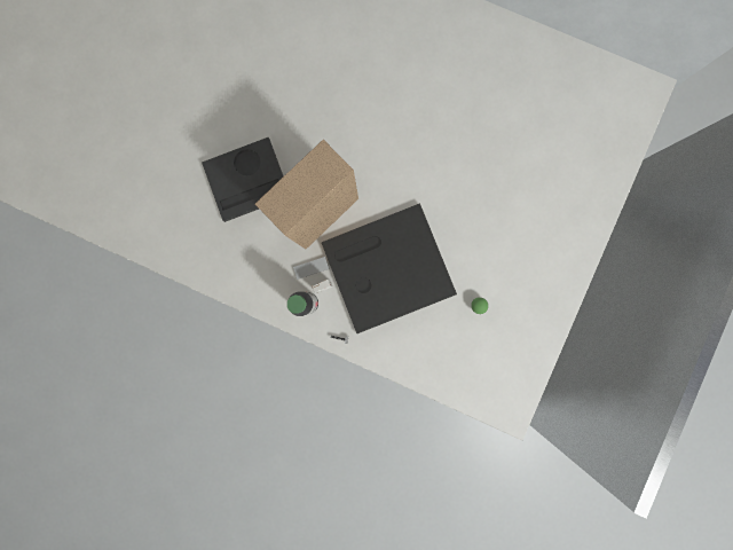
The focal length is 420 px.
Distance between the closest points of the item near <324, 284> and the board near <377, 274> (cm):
1 centimeter
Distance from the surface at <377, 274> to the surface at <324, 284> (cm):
10 centimeters
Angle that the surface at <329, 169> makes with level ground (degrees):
0°
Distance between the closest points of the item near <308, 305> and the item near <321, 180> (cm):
8 centimeters
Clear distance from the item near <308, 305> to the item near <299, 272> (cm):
3 centimeters
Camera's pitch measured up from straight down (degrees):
3°
